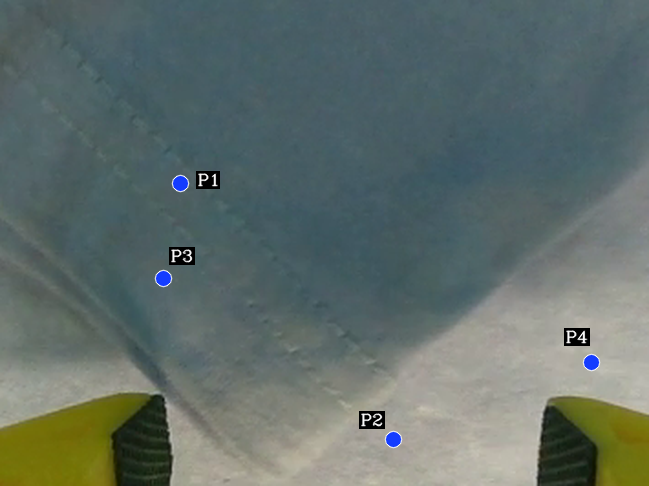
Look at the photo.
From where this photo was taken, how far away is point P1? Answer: The depth is 10.1 cm.
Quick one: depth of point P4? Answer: Roughly 11.7 cm from the viewpoint.
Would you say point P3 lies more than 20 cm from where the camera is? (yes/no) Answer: No.
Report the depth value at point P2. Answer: Depth: 11.7 cm.
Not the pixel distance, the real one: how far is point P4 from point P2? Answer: approx 3.4 cm
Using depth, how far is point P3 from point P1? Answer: I'd say 1.4 cm.
